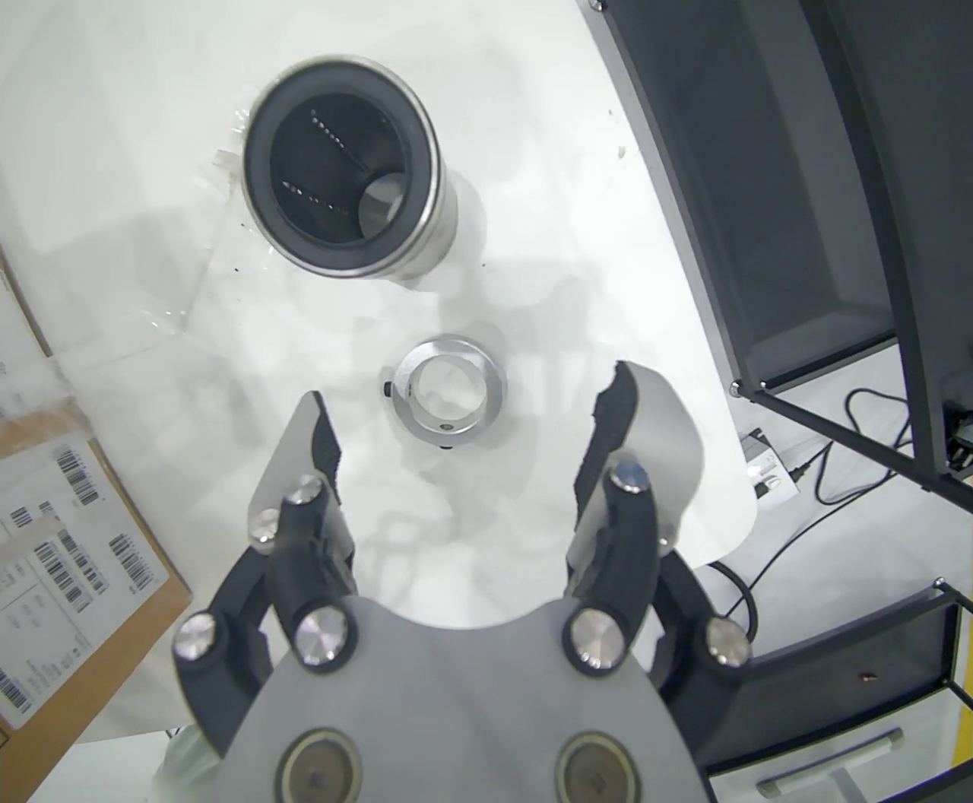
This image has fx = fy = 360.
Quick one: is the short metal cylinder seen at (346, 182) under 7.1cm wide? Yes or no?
yes
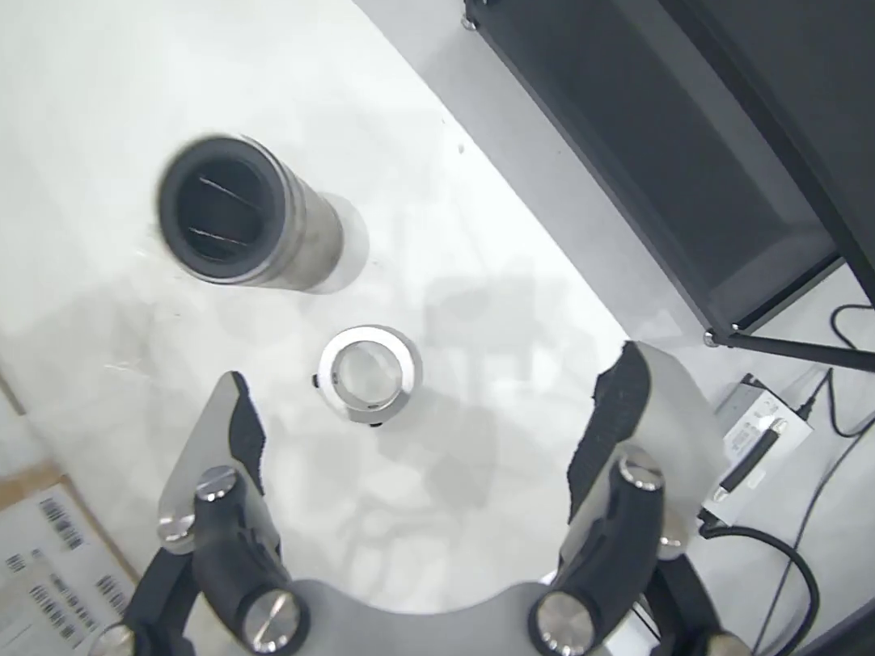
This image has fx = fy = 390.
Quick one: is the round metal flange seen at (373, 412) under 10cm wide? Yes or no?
yes
